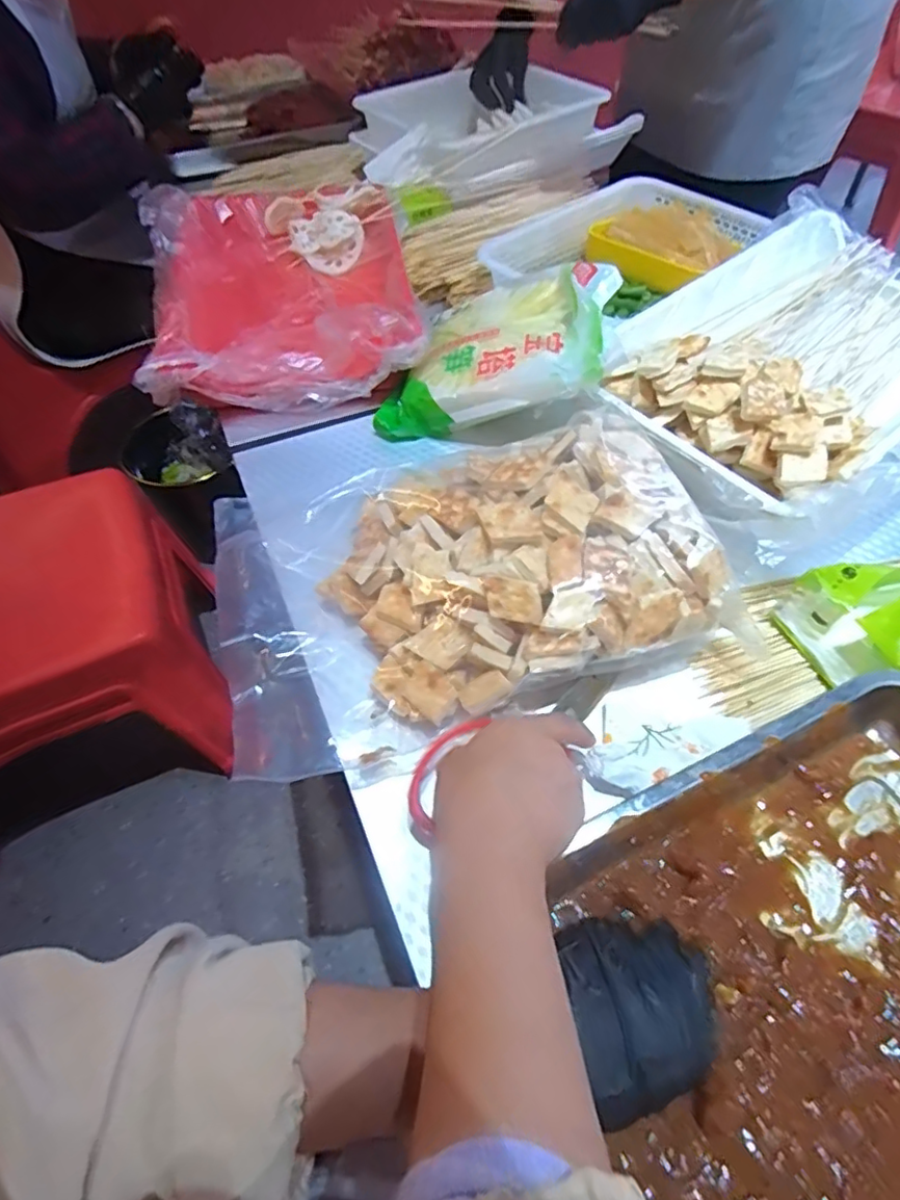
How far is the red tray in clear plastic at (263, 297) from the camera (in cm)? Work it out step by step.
Opposite edges: (155, 309), (424, 311)
Actual size ≈ 30.5 cm
Size in the image = √((424 − 155)² + (311 − 309)²) = 269 px
Focal length ≈ 620 px
Distance = focal length × actual size / size in the image = 620 × 30.5 / 269 = 70.3 cm
